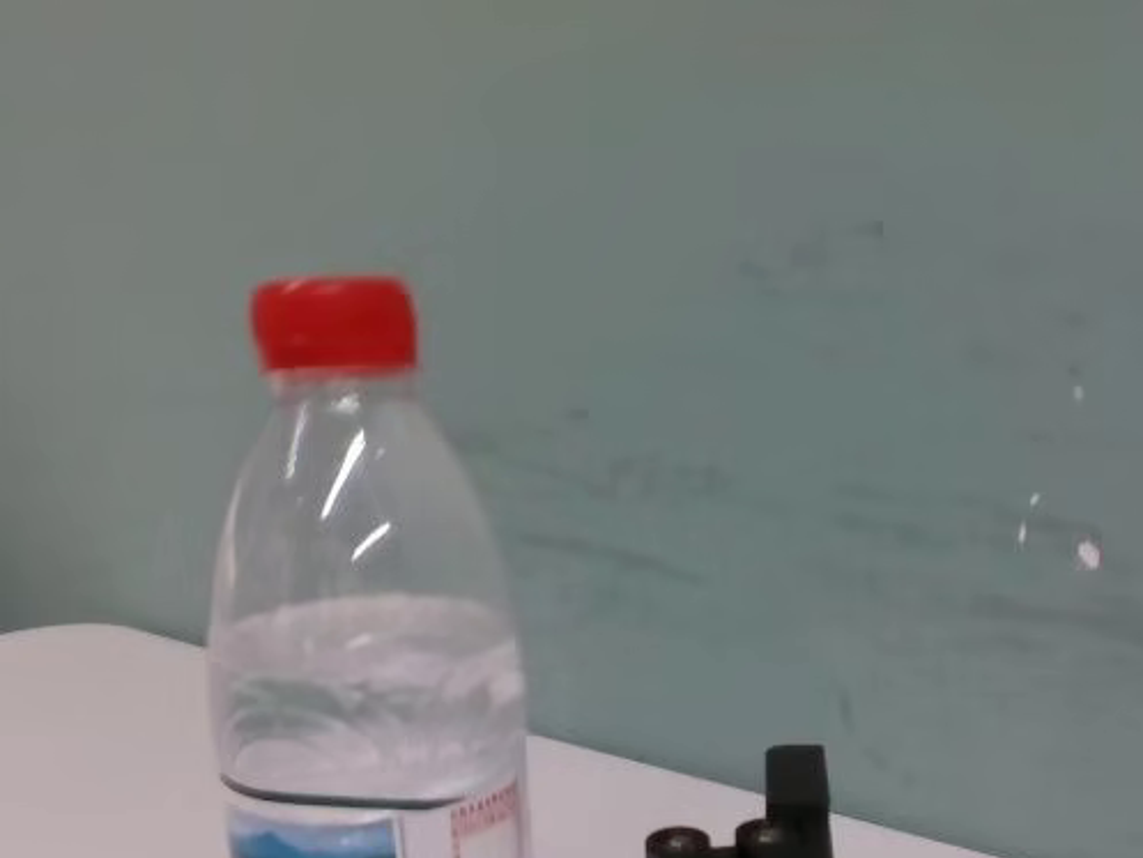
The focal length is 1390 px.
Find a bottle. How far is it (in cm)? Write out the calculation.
Location: (364, 661)
Edges: (213, 704), (520, 685)
Size in pixels = √((520 − 213)² + (704 − 685)²) = 308 px
Actual size ≈ 6.2 cm
Depth = focal length × actual size / size in pixels = 1390 × 6.2 / 308 = 28.0 cm
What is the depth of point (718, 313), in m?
0.58
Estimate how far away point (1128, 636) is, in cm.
49.6
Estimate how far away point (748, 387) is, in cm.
58.0
